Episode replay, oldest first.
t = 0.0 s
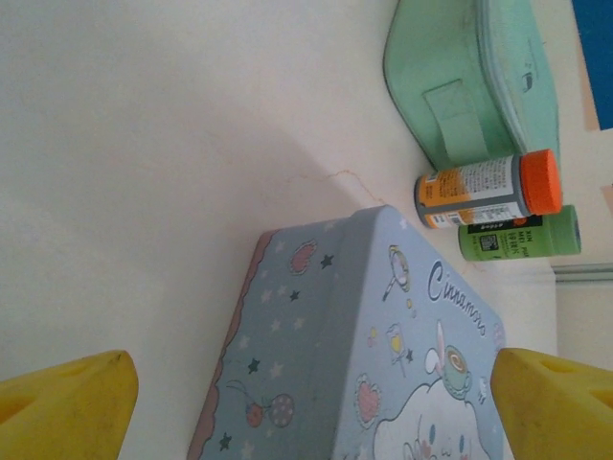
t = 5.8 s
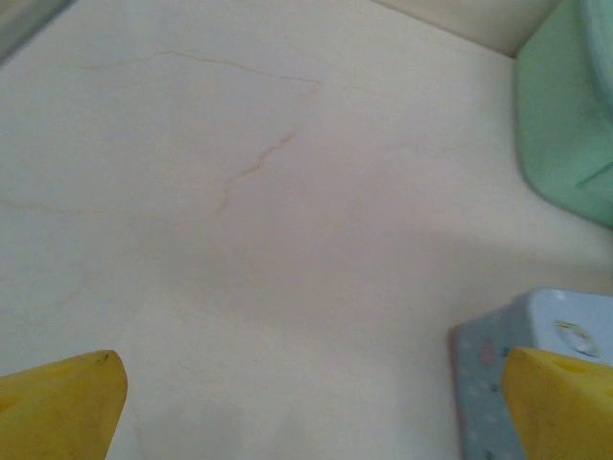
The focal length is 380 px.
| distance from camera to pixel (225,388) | 20 cm |
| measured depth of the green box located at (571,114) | 29 cm |
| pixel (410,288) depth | 25 cm |
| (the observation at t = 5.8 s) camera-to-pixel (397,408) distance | 22 cm |
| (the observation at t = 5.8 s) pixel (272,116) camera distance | 30 cm |
